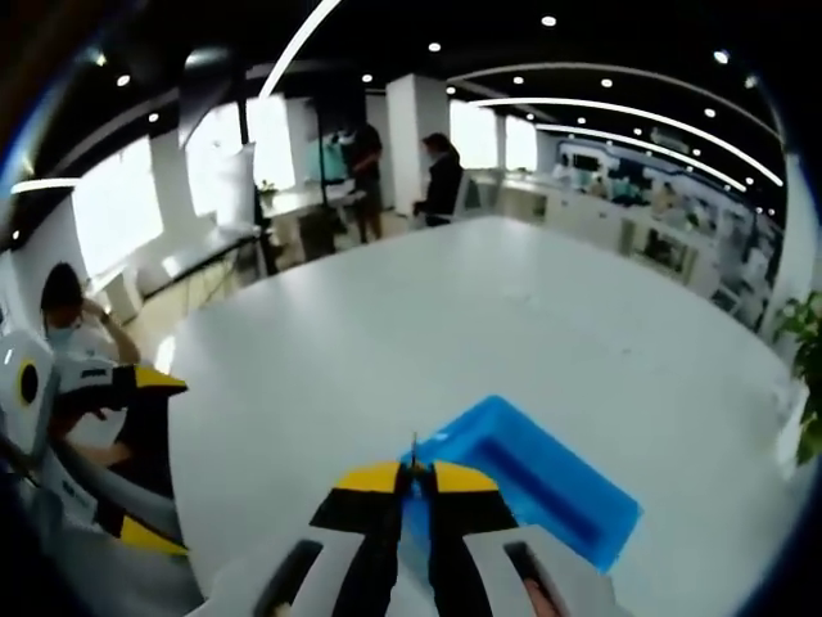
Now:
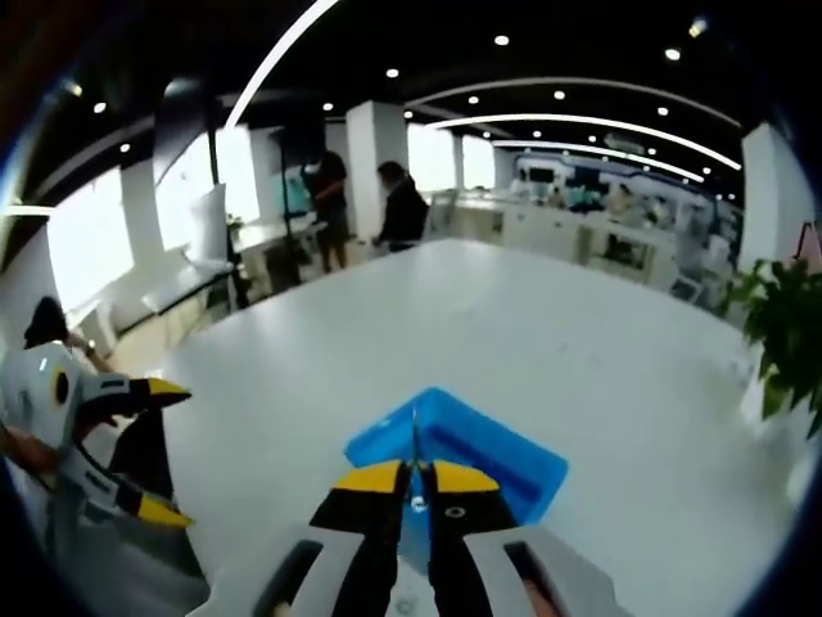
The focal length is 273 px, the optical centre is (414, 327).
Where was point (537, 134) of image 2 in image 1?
[581, 121]
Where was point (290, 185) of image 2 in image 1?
[328, 152]
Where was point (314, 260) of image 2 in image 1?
[349, 229]
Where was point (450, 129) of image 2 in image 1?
[493, 108]
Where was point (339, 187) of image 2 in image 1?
[375, 160]
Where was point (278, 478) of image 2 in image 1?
[291, 484]
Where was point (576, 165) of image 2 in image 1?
[619, 156]
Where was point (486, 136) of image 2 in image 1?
[529, 119]
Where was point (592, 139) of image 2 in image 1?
[638, 132]
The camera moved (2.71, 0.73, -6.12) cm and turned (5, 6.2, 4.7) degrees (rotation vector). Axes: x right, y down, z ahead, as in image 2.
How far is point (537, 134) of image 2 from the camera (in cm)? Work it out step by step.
Same point in image 1: (581, 121)
Lens distortion: too large to triangulate
Depth ≈ 419.3 cm
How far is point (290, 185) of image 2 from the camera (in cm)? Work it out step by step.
Same point in image 1: (328, 152)
Lens distortion: too large to triangulate
Depth ≈ 142.5 cm
